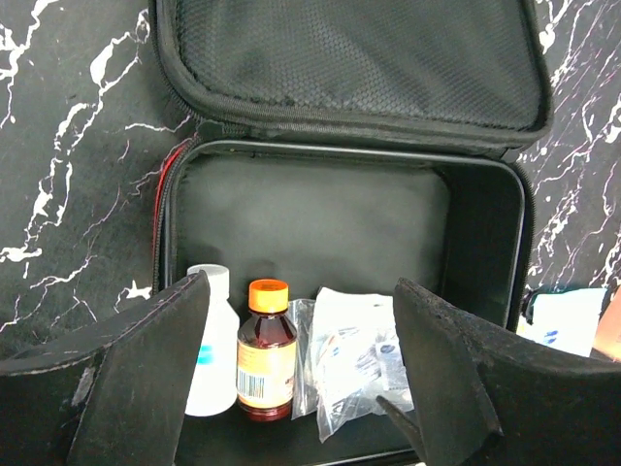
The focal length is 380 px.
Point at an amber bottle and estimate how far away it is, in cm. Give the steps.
Location: (266, 339)
Endpoints: (265, 421), (268, 280)
Apparent size = √((268 - 265)² + (421 - 280)²) = 141 px
Actual size ≈ 10.3 cm
Depth = focal length · actual size / apparent size = 380 · 10.3 / 141 = 27.8 cm
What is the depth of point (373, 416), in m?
0.311
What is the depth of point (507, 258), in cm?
28.0
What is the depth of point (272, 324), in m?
0.273
